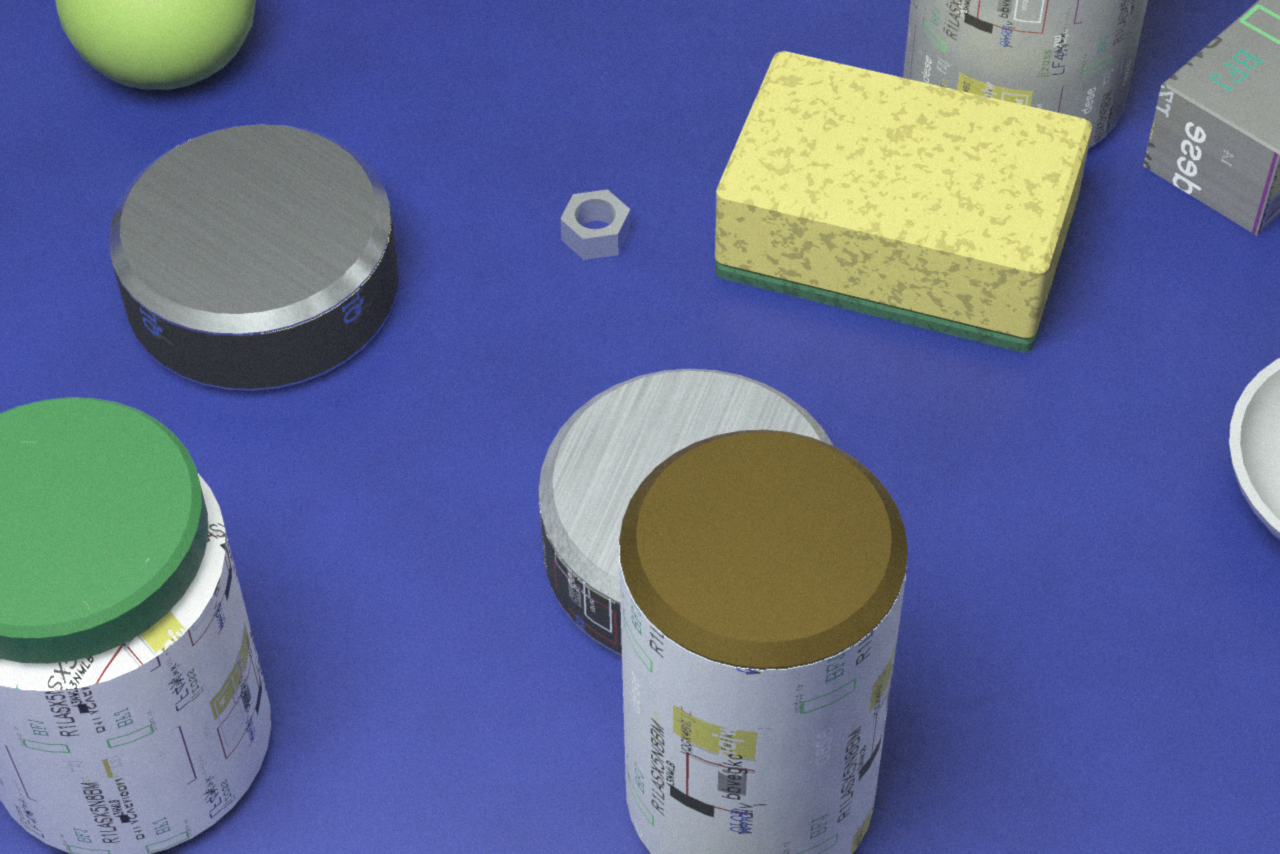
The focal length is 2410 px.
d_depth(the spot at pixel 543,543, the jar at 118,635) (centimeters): 11.6
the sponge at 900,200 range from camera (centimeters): 72.1
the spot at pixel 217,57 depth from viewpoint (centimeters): 78.6
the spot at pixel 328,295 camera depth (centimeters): 70.9
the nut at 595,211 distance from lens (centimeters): 76.7
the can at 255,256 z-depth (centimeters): 71.6
